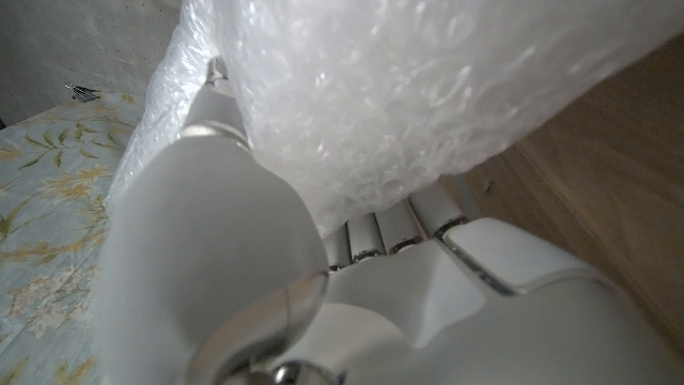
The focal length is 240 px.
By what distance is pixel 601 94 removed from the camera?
16.5 centimetres

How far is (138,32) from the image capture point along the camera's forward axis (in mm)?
765

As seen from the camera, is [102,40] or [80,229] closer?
[80,229]

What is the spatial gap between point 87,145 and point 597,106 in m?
0.848

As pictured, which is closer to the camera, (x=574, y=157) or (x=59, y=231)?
(x=574, y=157)

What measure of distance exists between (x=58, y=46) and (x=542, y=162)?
4.420 feet

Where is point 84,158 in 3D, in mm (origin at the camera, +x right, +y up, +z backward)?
(-548, 80, -517)

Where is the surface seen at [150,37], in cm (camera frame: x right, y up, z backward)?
(-60.5, 47.9, -77.1)

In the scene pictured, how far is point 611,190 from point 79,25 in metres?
1.277

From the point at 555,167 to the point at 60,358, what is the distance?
1.811 ft

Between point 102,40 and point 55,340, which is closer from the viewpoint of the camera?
point 55,340

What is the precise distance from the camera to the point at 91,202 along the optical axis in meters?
0.444

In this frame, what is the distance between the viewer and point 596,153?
16.3 centimetres

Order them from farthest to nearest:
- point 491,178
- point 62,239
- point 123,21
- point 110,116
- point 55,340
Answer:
1. point 123,21
2. point 110,116
3. point 62,239
4. point 55,340
5. point 491,178

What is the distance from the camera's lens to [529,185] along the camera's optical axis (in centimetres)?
20.7

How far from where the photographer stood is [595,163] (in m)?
0.162

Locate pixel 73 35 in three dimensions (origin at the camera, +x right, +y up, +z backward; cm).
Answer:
(-86.9, 49.4, -78.5)

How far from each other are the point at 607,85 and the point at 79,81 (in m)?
1.383

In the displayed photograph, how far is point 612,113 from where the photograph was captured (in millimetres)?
157

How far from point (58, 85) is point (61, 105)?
1.430 ft

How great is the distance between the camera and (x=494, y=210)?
0.780 ft

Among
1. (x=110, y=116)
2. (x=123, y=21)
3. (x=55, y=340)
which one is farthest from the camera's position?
(x=123, y=21)

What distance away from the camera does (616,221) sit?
14.8cm
